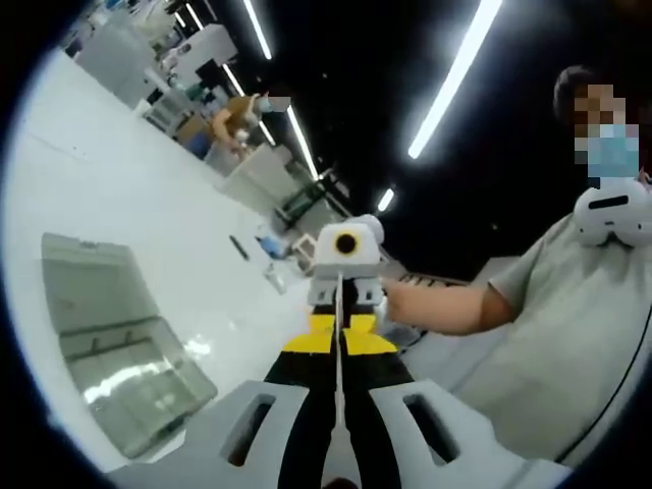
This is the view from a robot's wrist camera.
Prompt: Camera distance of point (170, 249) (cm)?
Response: 36.5 centimeters

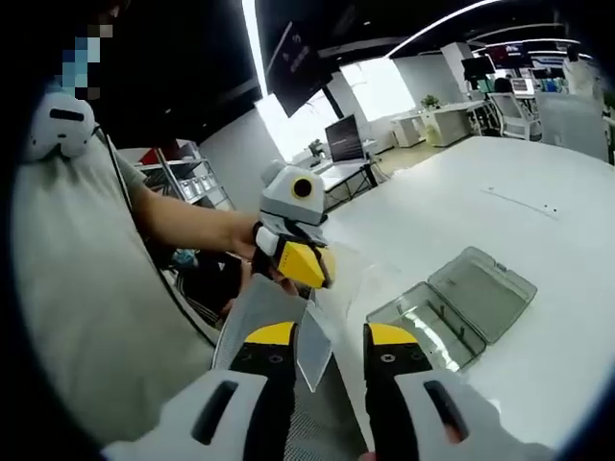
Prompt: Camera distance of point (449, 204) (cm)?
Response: 51.2 centimeters

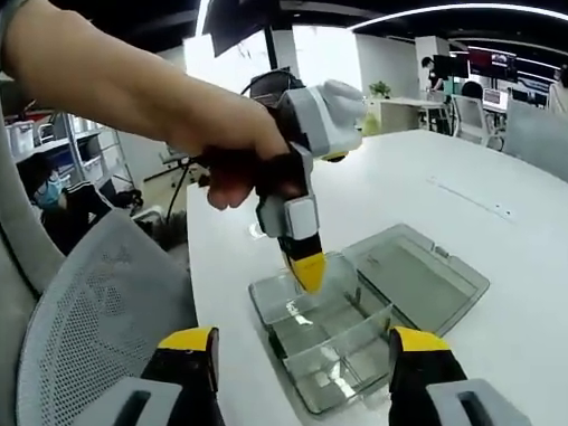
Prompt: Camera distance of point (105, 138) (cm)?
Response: 275.7 centimeters

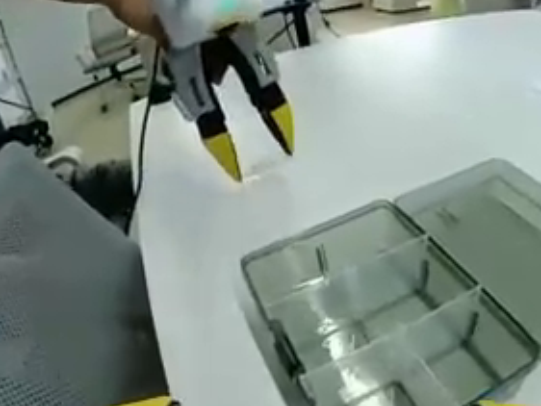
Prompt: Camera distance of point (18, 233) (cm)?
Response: 26.9 centimeters

